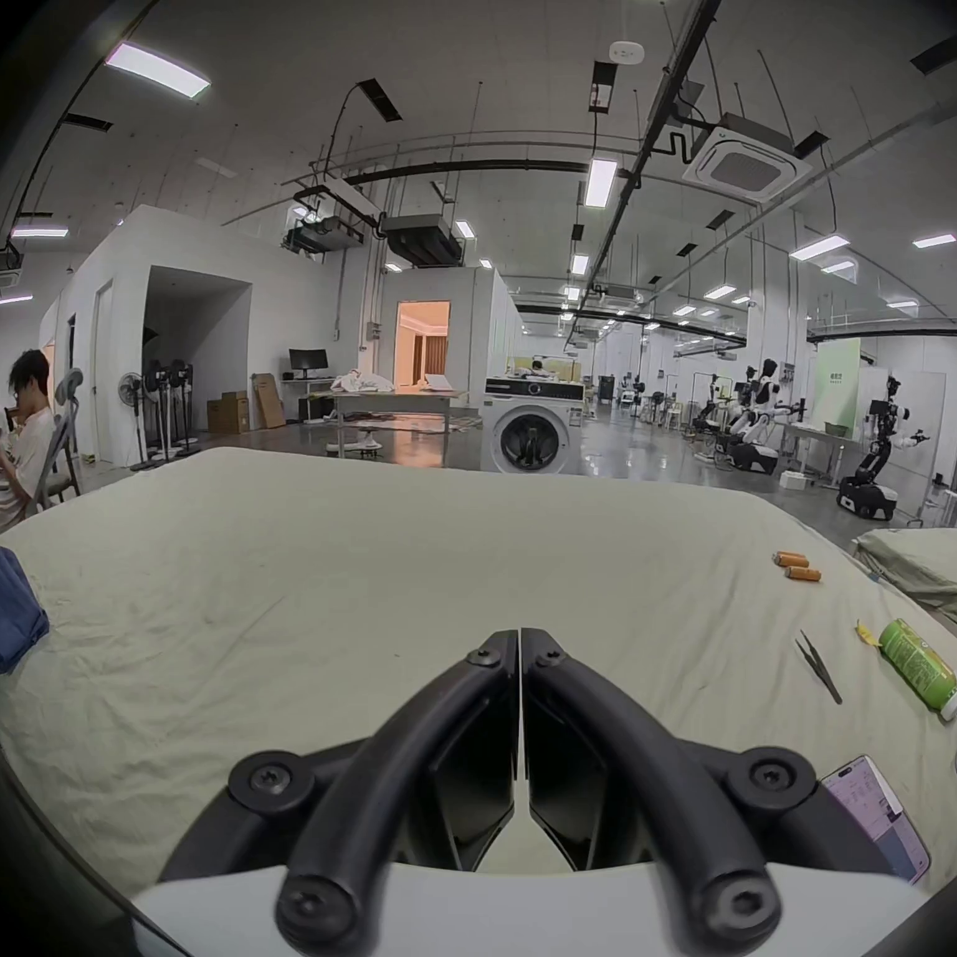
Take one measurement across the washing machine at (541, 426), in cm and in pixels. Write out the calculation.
Physical size ≈ 58.3 cm
Endpoints: (482, 425), (581, 427)
Apparent size = √((581 - 482)² + (427 - 425)²) = 99 px
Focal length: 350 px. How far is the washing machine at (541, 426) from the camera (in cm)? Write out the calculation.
Distance = focal length × physical size / apparent size = 350 × 58.3 / 99 = 206.1 cm
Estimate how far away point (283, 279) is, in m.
4.43
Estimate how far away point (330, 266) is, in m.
5.47
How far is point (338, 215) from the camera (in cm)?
465.6
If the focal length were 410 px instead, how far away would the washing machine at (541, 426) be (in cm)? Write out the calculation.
Distance = focal length × physical size / apparent size = 410 × 58.3 / 99 = 241.4 cm
